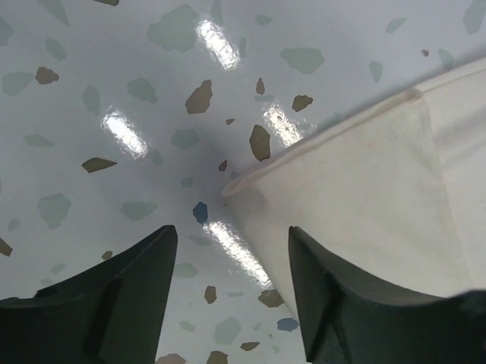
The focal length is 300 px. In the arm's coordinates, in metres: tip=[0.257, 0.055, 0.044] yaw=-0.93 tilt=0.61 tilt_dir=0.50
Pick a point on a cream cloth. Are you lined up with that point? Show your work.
Cream cloth: pixel (385, 187)
Spot straight below the gripper: (228, 210)
Offset right in the picture ≈ 0.101 m
Offset up in the picture ≈ 0.012 m
Picture right, in the arm's axes = (cos(yaw), sin(yaw)) = (cos(-0.93), sin(-0.93)) = (0.598, -0.802)
Picture up, in the arm's axes = (-sin(yaw), cos(yaw)) = (0.802, 0.598)
Move = offset right × picture right + offset up × picture up = 0.101 × (0.598, -0.802) + 0.012 × (0.802, 0.598) = (0.070, -0.074) m
New position = tip + move = (0.257, 0.055) + (0.070, -0.074) = (0.327, -0.019) m
Distance to move = √(0.070² + (-0.074)²) = 0.102 m
Lined up (within 0.02 m)? 0.102 ≥ 0.02, so no
